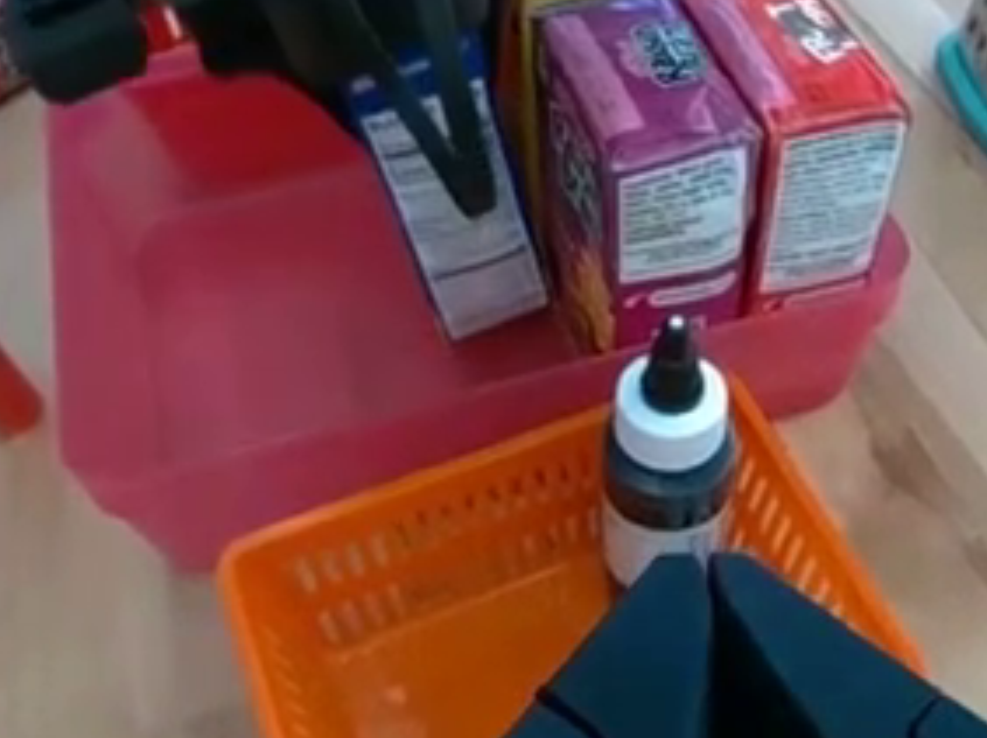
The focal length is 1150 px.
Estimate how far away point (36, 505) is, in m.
0.374
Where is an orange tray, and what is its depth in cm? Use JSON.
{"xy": [418, 599], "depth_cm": 34.0}
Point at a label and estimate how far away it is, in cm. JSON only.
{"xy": [680, 201], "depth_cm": 29.9}
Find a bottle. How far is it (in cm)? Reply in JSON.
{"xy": [673, 449], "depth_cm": 27.3}
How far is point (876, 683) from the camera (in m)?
0.078
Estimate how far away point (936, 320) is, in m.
0.421
